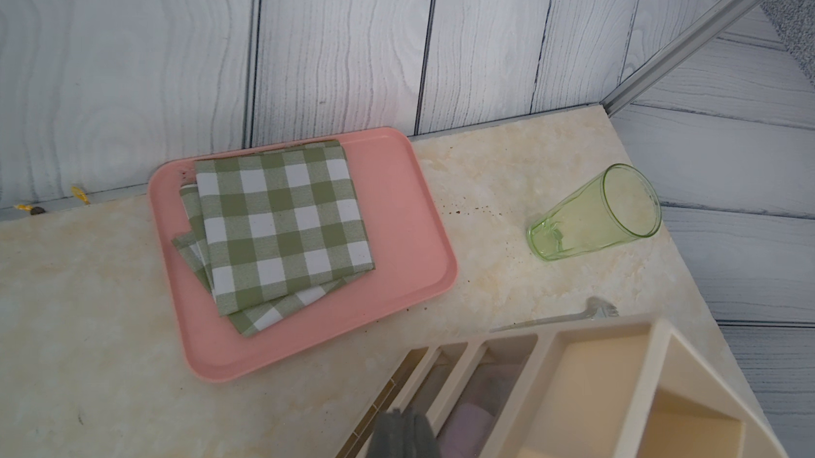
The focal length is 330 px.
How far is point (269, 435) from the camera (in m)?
0.309
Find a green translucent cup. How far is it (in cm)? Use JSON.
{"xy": [591, 216], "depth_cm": 36.4}
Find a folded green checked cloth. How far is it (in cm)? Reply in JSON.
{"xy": [282, 225], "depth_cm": 34.8}
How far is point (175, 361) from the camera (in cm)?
30.4
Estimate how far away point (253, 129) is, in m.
0.349
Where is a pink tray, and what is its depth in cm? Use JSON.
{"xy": [420, 210], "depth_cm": 42.8}
